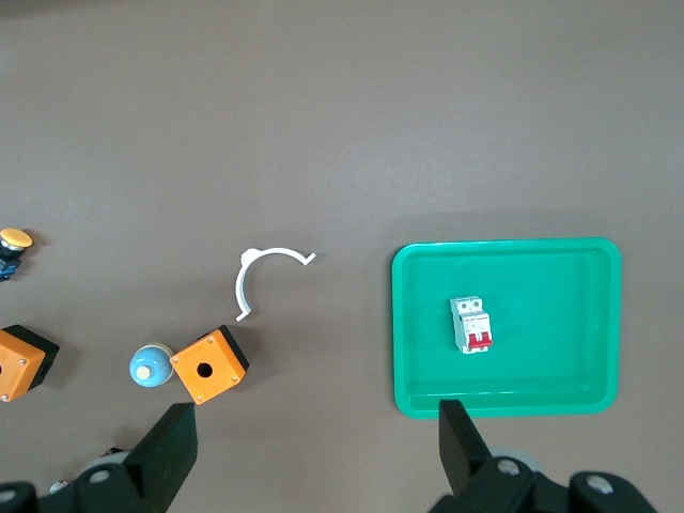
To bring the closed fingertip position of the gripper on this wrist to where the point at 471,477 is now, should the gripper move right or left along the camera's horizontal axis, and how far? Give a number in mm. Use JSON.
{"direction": "right", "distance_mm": 45}

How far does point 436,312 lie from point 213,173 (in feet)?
1.287

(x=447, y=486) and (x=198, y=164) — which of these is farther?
(x=447, y=486)

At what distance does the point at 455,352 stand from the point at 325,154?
35.6cm

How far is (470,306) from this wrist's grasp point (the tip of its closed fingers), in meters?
0.459

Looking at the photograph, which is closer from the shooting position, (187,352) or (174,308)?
(187,352)

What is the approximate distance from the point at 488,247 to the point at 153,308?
0.511 meters

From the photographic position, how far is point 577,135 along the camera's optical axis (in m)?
0.599

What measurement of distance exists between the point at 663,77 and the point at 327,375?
657 mm

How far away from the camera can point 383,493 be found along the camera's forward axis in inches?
25.81

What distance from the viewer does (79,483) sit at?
10.1cm

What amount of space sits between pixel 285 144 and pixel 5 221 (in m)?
0.442

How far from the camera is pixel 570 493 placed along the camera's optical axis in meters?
0.099

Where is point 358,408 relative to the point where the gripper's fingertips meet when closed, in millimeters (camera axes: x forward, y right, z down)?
(479, 33, 175)

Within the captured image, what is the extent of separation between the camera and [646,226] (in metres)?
0.610

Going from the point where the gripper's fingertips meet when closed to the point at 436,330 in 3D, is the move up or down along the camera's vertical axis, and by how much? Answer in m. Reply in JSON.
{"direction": "down", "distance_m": 0.050}

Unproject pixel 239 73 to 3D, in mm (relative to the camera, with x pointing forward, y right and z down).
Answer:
(596, -152, -268)

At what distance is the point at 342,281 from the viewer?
624mm

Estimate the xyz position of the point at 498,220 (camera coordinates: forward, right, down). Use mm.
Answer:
(612, 228, -56)

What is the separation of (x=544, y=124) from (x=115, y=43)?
2.077 ft

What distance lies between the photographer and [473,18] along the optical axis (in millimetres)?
585

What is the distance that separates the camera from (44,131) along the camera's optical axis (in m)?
0.607

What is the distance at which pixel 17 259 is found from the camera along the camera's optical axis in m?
0.612

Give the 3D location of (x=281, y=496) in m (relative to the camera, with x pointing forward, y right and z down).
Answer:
(0.658, -0.101, 0.382)

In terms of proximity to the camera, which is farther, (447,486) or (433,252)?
(447,486)
